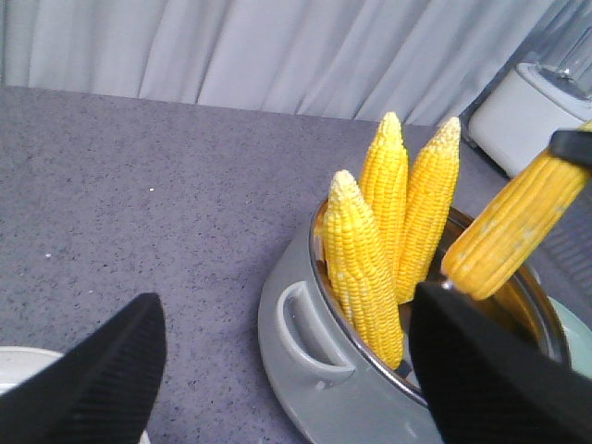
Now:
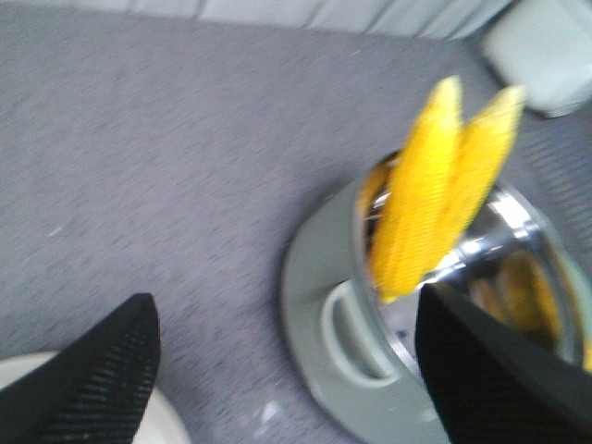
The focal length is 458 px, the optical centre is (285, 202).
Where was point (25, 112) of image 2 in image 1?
[35, 164]
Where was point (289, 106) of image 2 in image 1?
[275, 170]
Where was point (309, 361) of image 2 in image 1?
[282, 377]
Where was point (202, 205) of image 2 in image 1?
[186, 243]
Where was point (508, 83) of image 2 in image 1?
[492, 161]
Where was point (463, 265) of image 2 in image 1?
hidden
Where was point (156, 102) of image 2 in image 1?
[152, 162]
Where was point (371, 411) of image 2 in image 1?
[341, 417]
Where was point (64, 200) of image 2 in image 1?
[58, 232]
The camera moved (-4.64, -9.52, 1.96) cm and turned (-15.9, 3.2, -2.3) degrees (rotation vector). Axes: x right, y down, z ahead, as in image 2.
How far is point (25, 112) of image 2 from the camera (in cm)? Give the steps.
In image 1: (35, 164)
Lens distortion: small
Without the rotation = (35, 164) rotated by (15.9, -3.2, 2.3) degrees = (-14, 14)
Parallax in y = 14 - 112 = -98 px
Pixels from centre = 14 - 202 = -188 px
Depth = (focal length * move down - pixels from centre * move ahead) / parallax = (458 * (-9.52) - (-188) * 1.96) / (-98) = (-4360.16 - (-368.48)) / (-98) = -3991.68 / (-98) = 40.7 cm
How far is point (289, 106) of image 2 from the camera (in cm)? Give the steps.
In image 1: (275, 170)
Lens distortion: small
Without the rotation = (275, 170) rotated by (15.9, -3.2, 2.3) degrees = (252, 35)
Parallax in y = 35 - 106 = -71 px
Pixels from centre = 35 - 202 = -167 px
Depth = (focal length * move down - pixels from centre * move ahead) / parallax = (458 * (-9.52) - (-167) * 1.96) / (-71) = (-4360.16 - (-327.32)) / (-71) = -4032.84 / (-71) = 56.8 cm
